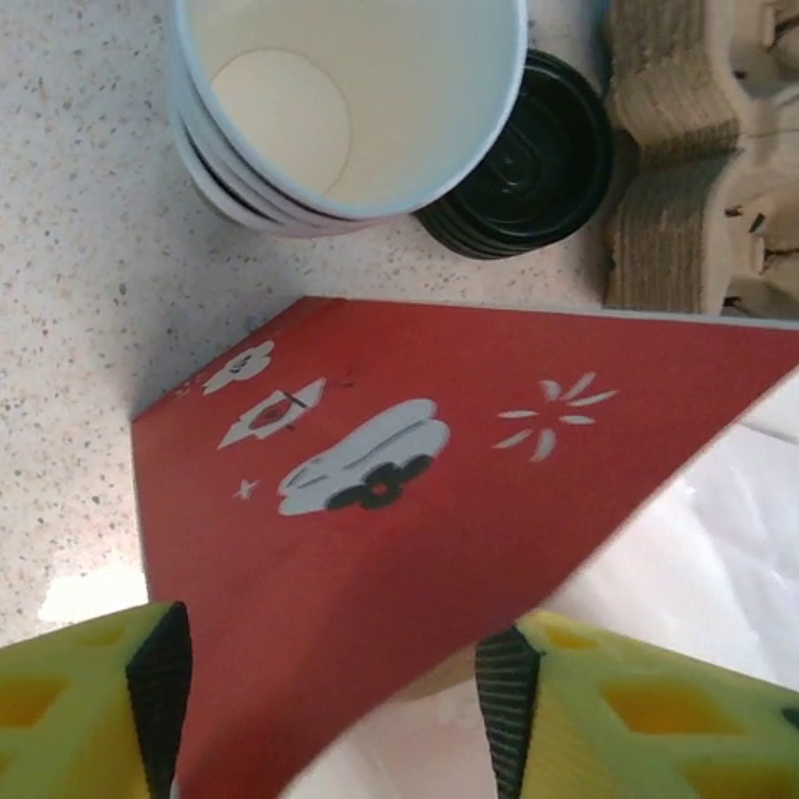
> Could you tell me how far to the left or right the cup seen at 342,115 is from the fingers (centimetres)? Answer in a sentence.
Lining my fingers up with the cup seen at 342,115 takes a sideways move of 0.2 cm to the right.
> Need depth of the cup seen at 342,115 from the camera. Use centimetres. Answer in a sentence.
The distance between the lens and the cup seen at 342,115 is 25.7 cm.
